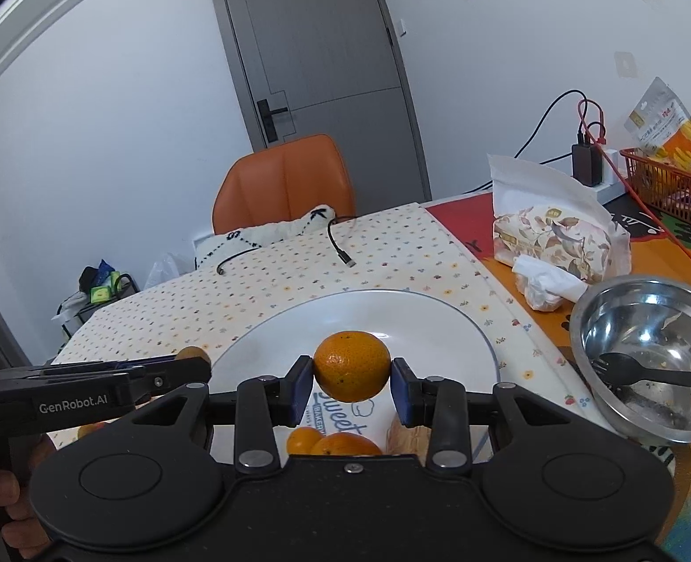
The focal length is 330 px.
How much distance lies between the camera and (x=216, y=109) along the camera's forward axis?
1.446m

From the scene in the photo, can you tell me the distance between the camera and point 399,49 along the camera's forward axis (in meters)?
1.417

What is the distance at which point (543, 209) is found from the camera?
269 mm

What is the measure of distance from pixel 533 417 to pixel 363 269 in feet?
1.099

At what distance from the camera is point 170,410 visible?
0.245 feet

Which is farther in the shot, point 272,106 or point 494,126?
point 272,106

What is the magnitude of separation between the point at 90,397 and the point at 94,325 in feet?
1.801

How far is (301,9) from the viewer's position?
1.261 metres

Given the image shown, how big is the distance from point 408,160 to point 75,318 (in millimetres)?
2289

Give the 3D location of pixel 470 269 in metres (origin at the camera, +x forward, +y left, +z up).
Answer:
(0.329, -0.130, 0.013)

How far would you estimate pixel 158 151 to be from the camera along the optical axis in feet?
4.835

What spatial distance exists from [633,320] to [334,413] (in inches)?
8.81

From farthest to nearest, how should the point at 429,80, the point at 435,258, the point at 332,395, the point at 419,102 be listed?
the point at 419,102 > the point at 429,80 > the point at 435,258 > the point at 332,395

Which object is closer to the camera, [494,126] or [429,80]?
[494,126]

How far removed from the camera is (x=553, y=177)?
0.790 feet

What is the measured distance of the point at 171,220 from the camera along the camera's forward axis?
5.410ft

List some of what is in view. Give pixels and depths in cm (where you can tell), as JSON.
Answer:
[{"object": "steel bowl", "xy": [644, 346]}, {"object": "black spoon", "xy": [640, 369]}, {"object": "tissue pack", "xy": [552, 236], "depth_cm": 25.6}, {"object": "orange chair", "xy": [284, 182], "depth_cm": 95.4}]

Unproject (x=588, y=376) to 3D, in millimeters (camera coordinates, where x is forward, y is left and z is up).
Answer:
(131, -126, -49)
